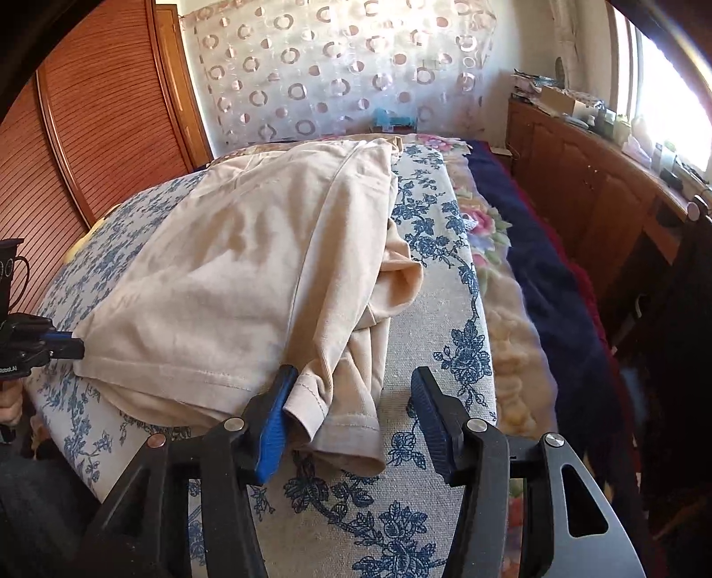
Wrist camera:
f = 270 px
> How far would I have to move to get from the surface at (489,119) to the surface at (229,294) in a straight line?
a: 218.5cm b: 140.8cm
a
> How far would I have to move to get from the surface at (463,155) to the surface at (411,338) in a straight line?
a: 37.1cm b: 66.9cm c: 120.7cm d: 217.6cm
c
> How far would I have to move to get from the surface at (261,190) to the surface at (397,331) in a straight line?
a: 4.6cm b: 8.7cm c: 2.4cm d: 16.7cm
d
